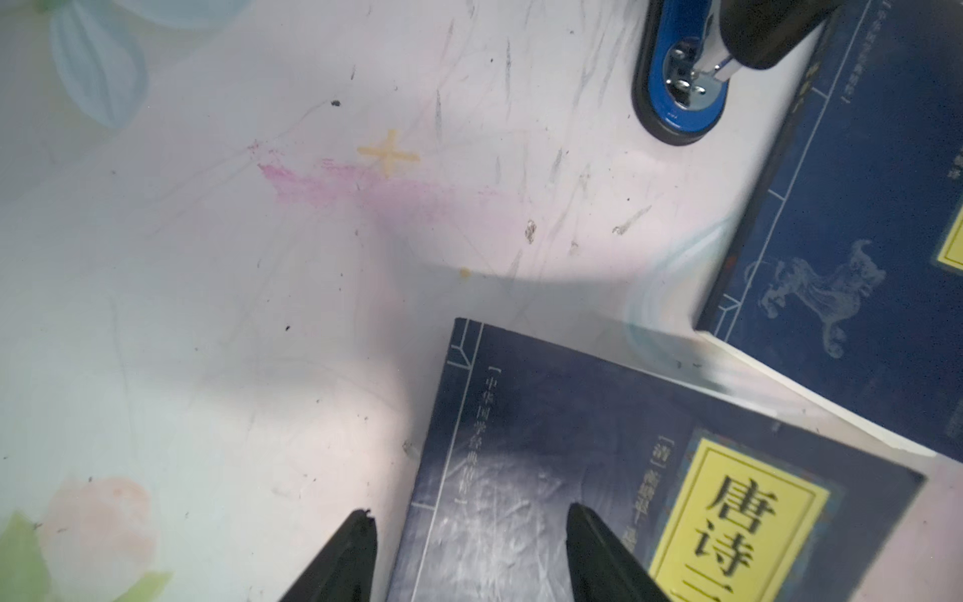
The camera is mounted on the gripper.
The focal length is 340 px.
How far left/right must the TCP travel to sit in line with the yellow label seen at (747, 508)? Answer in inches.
3.6 in right.
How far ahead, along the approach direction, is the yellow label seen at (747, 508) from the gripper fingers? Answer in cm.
1.1 cm.
